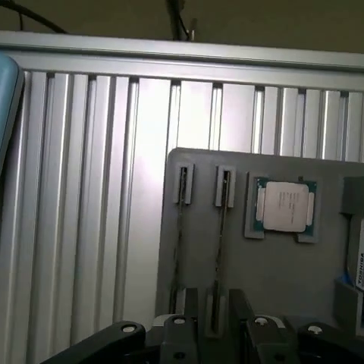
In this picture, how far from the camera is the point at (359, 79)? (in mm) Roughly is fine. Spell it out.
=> Two hundred seventy-seven millimetres.
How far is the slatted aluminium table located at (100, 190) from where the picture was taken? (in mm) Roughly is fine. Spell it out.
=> Two hundred eighty-four millimetres.
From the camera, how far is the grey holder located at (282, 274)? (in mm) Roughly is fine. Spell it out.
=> Two hundred sixty-six millimetres.
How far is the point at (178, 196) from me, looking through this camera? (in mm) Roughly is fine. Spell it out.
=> Two hundred fifty-one millimetres.
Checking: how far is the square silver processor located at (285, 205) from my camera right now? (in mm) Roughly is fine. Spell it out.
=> Two hundred fifty-four millimetres.
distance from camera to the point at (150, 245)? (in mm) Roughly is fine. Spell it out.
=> Two hundred eighty millimetres.
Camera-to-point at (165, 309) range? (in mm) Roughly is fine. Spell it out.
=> Two hundred seventy-one millimetres.
